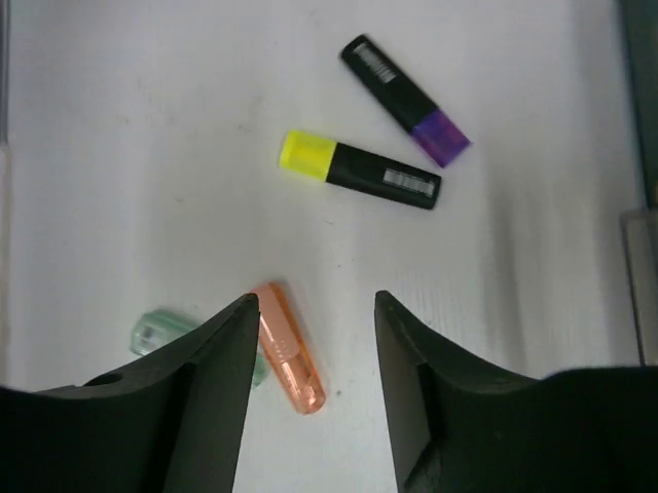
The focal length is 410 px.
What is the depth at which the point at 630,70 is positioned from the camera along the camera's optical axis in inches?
10.86

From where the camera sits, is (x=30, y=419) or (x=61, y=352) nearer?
(x=30, y=419)

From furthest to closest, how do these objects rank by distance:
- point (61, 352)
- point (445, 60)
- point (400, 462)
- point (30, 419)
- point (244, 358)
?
point (445, 60) → point (61, 352) → point (244, 358) → point (400, 462) → point (30, 419)

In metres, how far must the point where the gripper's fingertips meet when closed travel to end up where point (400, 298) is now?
0.128

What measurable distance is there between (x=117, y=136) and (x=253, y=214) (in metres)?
0.106

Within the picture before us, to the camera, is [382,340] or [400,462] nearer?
[400,462]

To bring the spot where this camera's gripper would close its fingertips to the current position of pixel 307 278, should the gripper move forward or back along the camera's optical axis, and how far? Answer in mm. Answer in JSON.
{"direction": "forward", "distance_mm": 116}

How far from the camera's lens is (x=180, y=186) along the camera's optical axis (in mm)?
269

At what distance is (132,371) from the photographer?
8.0 centimetres

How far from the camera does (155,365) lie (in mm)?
84

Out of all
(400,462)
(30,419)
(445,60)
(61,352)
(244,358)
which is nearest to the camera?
(30,419)

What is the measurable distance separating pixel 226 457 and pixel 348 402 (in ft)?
0.551

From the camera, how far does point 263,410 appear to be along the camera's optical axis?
0.257 metres

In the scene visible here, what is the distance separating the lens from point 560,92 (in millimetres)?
279

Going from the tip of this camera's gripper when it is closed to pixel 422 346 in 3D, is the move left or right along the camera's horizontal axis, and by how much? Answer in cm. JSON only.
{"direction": "right", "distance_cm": 2.6}

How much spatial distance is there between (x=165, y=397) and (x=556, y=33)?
33.6 cm

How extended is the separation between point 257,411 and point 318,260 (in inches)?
4.08

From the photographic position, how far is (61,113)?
0.272 metres

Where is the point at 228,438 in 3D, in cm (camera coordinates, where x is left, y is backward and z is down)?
(2.6, -10.3, 4.8)

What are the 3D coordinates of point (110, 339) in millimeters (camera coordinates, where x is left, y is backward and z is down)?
(142, -259, 58)

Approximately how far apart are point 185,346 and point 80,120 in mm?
248

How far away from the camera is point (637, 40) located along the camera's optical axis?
0.267 metres

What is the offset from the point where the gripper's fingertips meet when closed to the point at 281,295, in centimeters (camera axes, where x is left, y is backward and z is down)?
(2.7, -11.2, 1.0)

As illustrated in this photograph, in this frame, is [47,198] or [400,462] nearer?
[400,462]

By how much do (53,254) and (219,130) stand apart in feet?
0.443

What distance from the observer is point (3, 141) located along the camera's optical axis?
10.46 inches

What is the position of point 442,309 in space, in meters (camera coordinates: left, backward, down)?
(-0.073, -0.266, 0.039)
